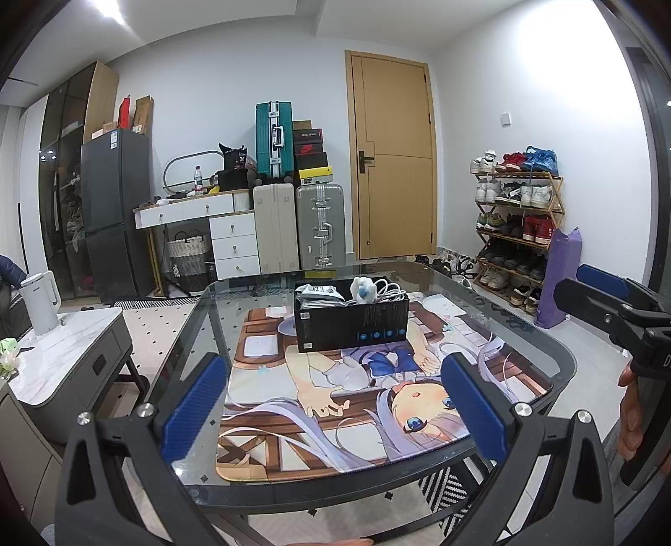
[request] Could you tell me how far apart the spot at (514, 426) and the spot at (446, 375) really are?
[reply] Straight line: 4.8 cm.
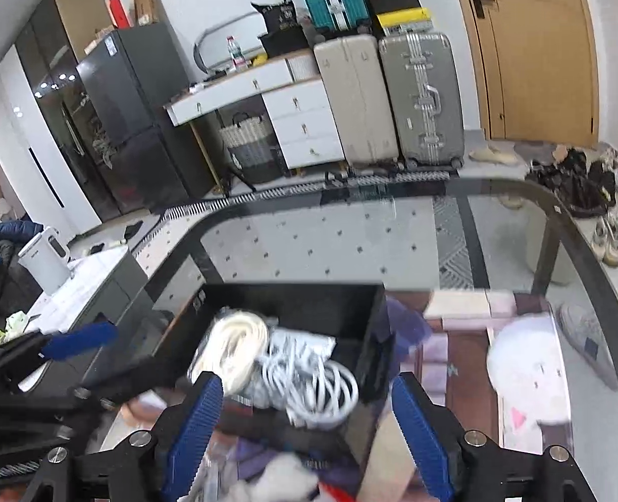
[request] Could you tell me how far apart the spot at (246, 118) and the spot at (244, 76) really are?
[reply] Straight line: 41.3 cm.
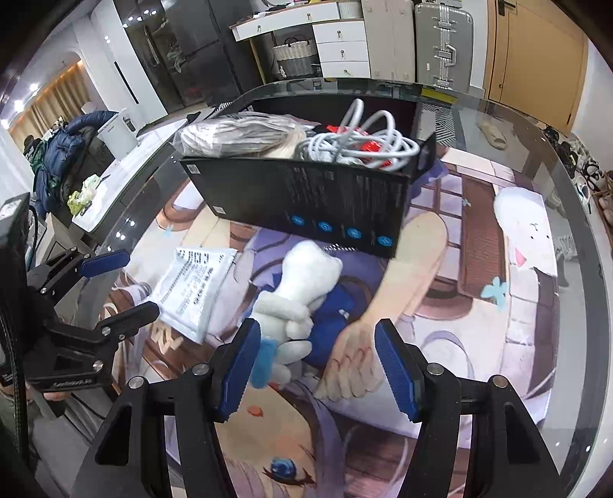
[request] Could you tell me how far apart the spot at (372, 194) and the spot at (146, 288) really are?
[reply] Straight line: 22.2 cm.
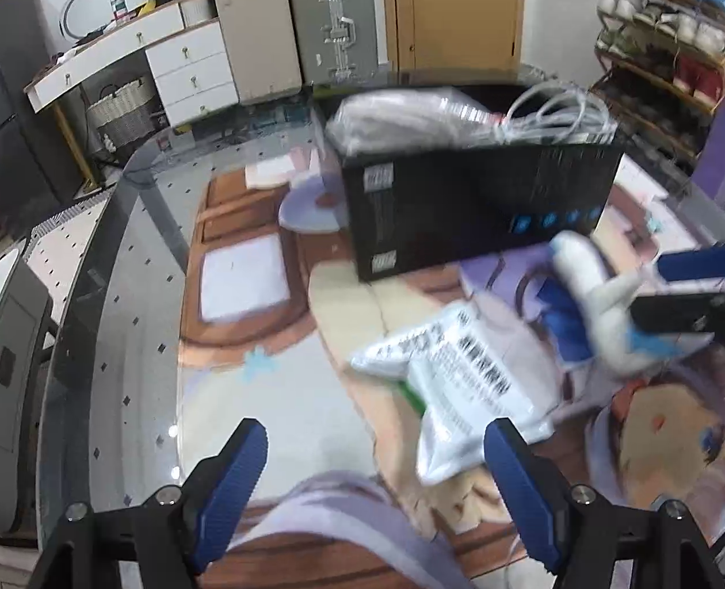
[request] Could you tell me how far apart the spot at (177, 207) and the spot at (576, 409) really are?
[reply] Straight line: 35.5 cm.
